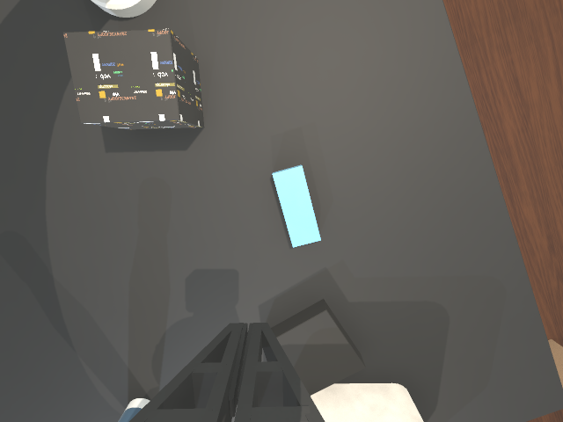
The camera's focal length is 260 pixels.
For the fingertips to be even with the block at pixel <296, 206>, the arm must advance 24 cm.
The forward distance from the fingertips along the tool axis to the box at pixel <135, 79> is 18 cm.
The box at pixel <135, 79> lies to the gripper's left.
